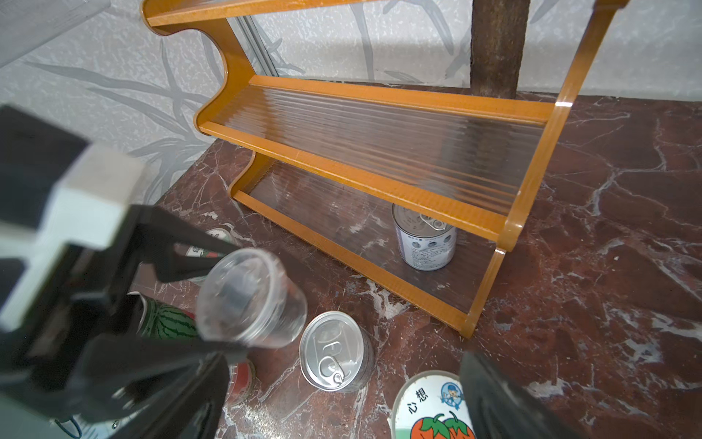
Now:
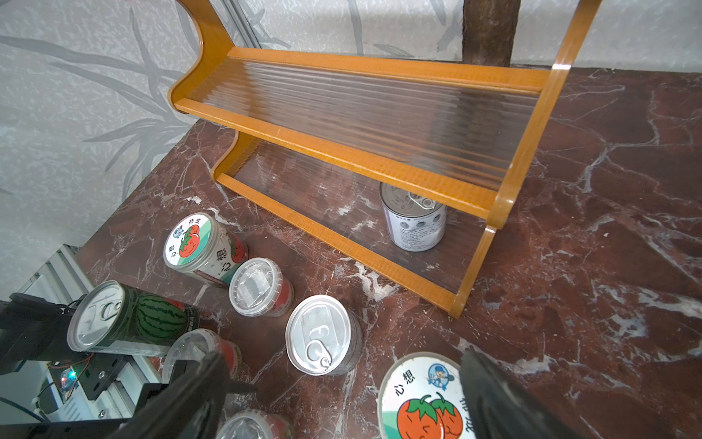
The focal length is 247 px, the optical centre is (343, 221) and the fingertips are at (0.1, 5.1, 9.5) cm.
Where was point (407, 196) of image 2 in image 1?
[419, 217]
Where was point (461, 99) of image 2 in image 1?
[468, 127]
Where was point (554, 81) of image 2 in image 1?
[557, 116]
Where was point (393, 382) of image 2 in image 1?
[406, 400]
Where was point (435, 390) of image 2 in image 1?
[448, 409]
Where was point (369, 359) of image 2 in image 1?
[380, 377]
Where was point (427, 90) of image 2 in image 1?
[436, 118]
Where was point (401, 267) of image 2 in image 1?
[412, 285]
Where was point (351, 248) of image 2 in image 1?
[362, 265]
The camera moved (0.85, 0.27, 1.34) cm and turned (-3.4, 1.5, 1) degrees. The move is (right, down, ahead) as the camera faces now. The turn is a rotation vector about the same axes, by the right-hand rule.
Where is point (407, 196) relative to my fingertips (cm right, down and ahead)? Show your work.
Same point in image 1: (419, 217)
Lens distortion: small
Corrected for the turn = (419, 217) rotated by (3.4, -1.5, -1) degrees = (412, 201)
Shift in x = 412 − 407 = 5 px, too small to triangulate
Depth by eye ≈ 26.5 cm
Right of the camera ≈ 6.9 cm
Down from the camera ≈ -2.5 cm
Offset = (right, down, depth) − fingertips = (6.9, -2.5, 26.5) − (0.1, 5.1, 9.5) = (6.8, -7.6, 17.0) cm
Would closing now pinch that exact spot? no
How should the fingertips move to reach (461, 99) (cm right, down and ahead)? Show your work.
Same point in image 1: (468, 127)
Lens distortion: small, but non-square pixels can throw off triangulation
Depth by eye ≈ 23.2 cm
Right of the camera ≈ 11.1 cm
Down from the camera ≈ -10.7 cm
Offset = (right, down, depth) − fingertips = (11.1, -10.7, 23.2) − (0.1, 5.1, 9.5) = (11.0, -15.8, 13.7) cm
Would closing now pinch that exact spot? no
